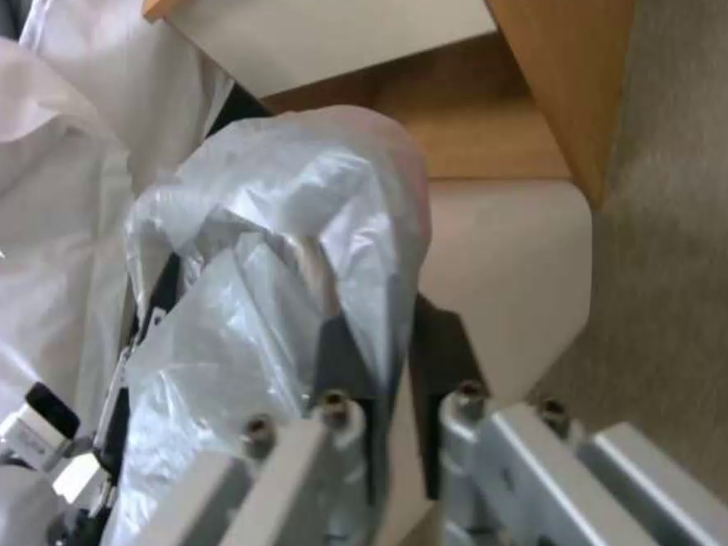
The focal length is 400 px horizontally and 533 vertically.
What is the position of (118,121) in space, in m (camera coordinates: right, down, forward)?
(-0.308, -0.143, 0.490)

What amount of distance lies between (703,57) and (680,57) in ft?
0.066

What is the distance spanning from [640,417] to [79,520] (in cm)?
51.0

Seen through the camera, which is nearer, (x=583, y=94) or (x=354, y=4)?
(x=354, y=4)

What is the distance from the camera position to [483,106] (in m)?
0.549

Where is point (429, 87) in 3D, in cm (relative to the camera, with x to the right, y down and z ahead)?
(10.1, -21.6, 62.1)

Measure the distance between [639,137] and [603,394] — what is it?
236mm

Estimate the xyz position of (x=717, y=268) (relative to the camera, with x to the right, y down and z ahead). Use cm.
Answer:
(35.7, -0.3, 40.8)

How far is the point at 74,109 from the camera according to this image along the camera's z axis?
40.1 cm

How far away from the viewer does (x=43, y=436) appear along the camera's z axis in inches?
10.72

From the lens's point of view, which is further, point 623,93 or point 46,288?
point 623,93

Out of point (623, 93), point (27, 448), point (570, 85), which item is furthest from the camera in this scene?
point (623, 93)

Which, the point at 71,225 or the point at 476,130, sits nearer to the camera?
the point at 71,225

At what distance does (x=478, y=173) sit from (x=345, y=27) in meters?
0.244

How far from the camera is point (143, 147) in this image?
511 mm

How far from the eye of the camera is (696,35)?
468 mm

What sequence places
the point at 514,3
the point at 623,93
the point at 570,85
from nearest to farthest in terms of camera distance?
the point at 514,3 → the point at 570,85 → the point at 623,93

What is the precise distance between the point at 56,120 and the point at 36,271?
0.127 m

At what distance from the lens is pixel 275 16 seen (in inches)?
15.47

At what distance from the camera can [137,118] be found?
506mm

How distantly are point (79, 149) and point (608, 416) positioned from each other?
2.022ft

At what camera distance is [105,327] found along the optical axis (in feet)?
1.532

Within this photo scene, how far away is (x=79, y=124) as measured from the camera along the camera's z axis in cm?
40.8
